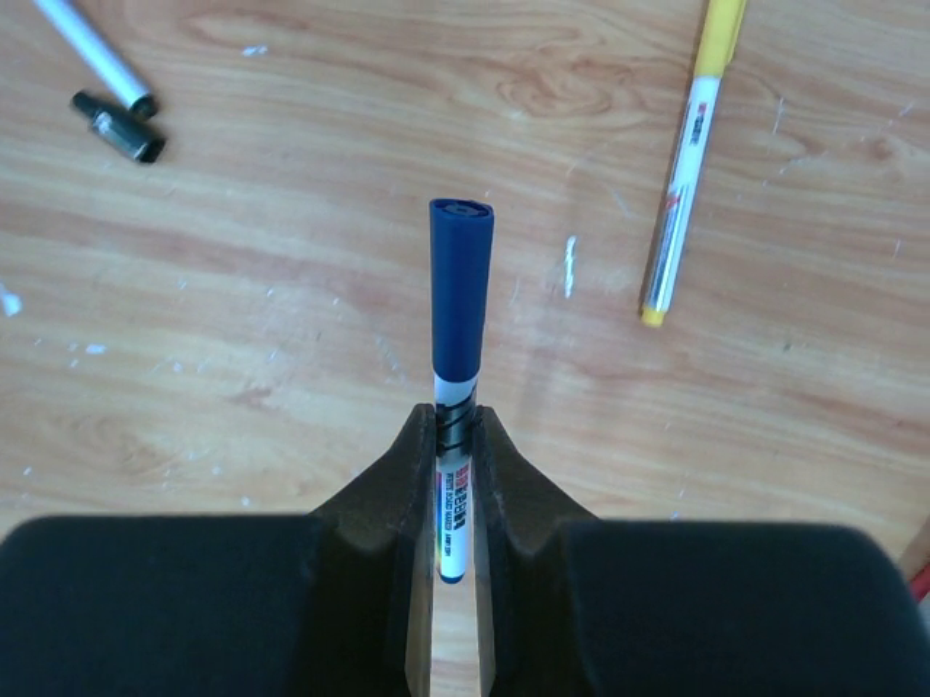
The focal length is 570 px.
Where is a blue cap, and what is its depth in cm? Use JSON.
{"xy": [459, 224], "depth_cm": 9.9}
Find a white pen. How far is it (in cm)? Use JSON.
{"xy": [102, 54], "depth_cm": 21.7}
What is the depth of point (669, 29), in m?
0.220
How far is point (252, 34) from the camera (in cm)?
22.2
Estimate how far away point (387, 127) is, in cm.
23.1
